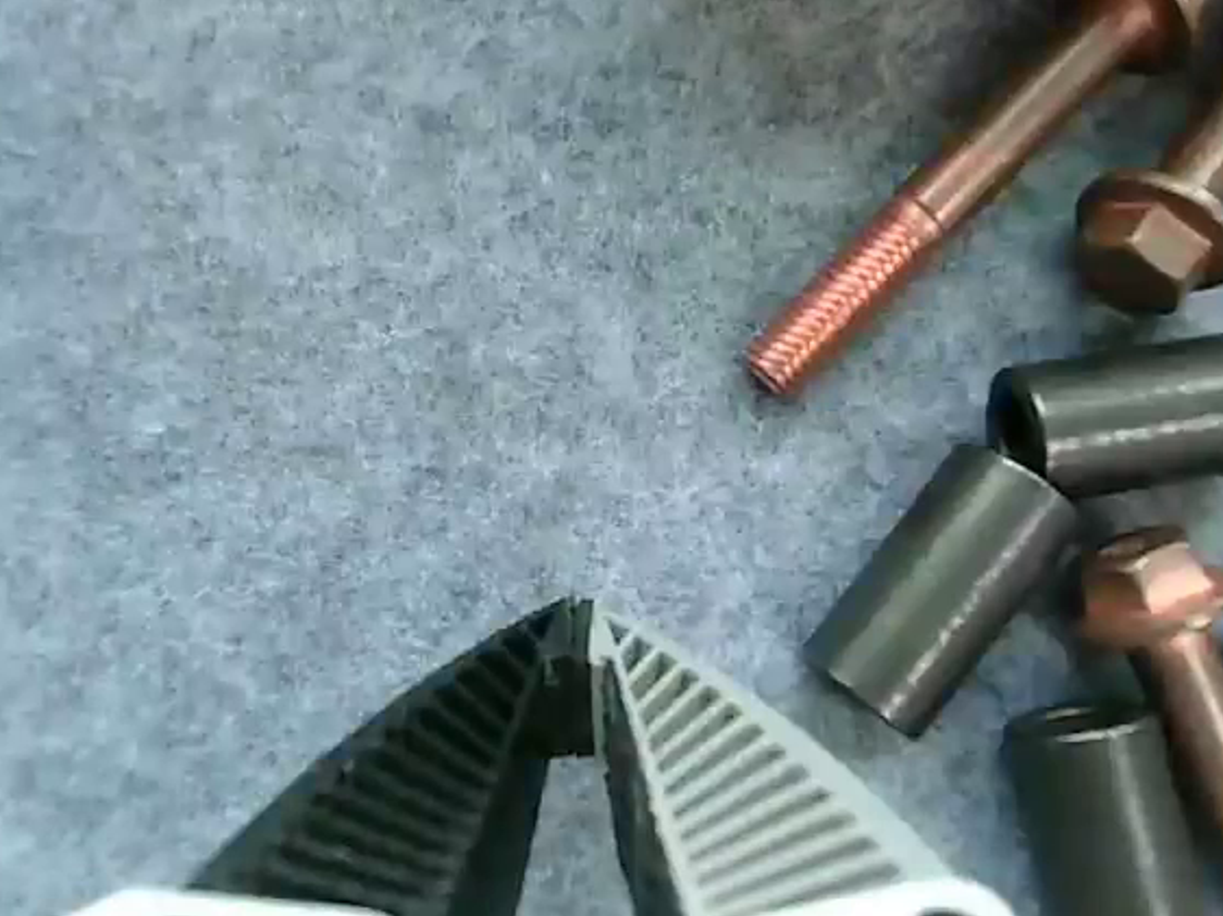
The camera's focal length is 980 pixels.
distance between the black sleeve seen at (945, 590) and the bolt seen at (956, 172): 1.9 inches
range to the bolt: 4.5 inches
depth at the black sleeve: 4.4 inches
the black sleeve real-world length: 1.3 inches
